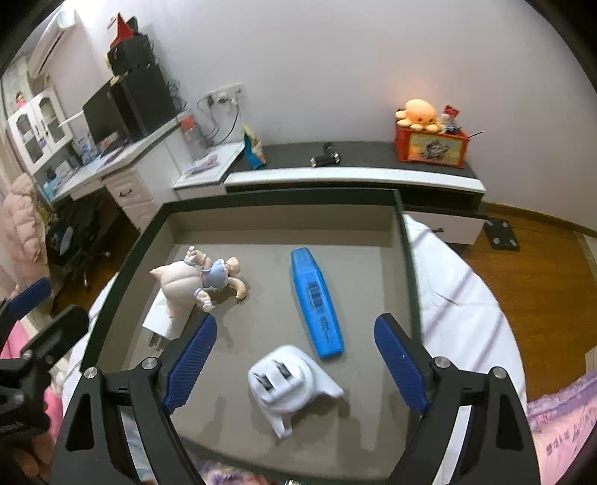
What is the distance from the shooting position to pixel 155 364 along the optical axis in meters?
0.07

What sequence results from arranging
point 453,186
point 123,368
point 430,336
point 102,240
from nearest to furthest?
point 430,336 < point 123,368 < point 453,186 < point 102,240

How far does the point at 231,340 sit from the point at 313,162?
2.829 feet

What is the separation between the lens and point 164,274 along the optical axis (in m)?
0.17

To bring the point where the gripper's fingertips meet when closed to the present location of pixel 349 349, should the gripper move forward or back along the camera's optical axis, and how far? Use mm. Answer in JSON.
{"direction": "forward", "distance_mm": 38}

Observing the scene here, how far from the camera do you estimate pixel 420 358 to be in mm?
72

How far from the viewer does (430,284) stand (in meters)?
0.19

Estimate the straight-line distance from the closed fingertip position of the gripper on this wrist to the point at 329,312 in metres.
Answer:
0.06

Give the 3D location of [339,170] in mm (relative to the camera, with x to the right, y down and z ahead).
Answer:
(183, -344, 872)

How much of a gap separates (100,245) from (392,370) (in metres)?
2.24

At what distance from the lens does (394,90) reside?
30.78 inches

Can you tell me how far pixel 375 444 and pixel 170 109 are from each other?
4.649ft

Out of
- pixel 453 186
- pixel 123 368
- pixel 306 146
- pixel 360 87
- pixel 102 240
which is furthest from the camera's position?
pixel 102 240

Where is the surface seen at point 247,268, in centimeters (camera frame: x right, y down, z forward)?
(-4.8, 1.3, 23.7)

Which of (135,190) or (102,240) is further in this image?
(102,240)

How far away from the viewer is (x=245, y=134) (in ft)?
2.86

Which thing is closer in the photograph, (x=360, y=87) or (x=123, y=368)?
(x=123, y=368)

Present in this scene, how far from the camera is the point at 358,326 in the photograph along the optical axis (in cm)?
17.8

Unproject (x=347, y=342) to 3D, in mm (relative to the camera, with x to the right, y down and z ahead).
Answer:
(42, 69, 171)

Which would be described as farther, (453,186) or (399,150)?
(399,150)

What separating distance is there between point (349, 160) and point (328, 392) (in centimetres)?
95.9

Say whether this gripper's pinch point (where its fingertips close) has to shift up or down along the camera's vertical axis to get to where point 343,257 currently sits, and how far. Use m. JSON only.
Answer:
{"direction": "up", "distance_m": 0.035}

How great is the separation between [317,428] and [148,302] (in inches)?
8.82

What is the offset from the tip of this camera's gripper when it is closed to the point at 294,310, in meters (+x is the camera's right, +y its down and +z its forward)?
(-0.001, 0.011, 0.068)

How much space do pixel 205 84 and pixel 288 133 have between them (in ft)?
1.78

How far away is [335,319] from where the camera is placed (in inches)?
6.83

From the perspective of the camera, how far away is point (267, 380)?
0.368 feet
